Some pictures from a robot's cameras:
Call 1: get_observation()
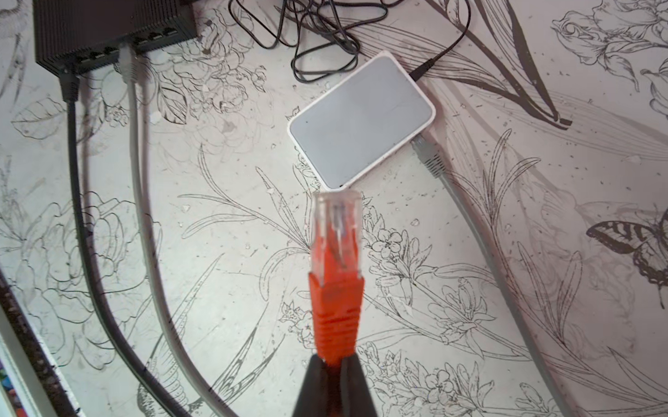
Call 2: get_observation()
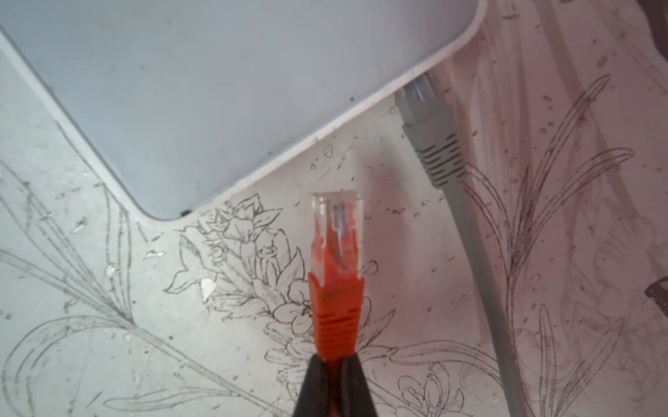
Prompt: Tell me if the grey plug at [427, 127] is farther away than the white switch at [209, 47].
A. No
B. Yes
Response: B.

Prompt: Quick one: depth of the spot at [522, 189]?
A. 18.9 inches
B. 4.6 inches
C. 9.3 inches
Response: B.

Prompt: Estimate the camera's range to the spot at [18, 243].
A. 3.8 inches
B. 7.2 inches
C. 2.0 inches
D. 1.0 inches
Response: A.

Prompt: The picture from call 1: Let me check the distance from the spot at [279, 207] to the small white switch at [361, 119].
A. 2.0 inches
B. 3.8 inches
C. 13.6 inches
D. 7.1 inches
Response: B.

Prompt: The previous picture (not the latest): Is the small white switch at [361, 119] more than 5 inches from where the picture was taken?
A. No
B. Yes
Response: B.

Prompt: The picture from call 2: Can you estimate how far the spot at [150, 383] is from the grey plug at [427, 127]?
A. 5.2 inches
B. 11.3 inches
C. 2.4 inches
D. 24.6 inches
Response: A.

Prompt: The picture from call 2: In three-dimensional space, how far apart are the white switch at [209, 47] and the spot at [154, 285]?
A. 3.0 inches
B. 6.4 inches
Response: A.

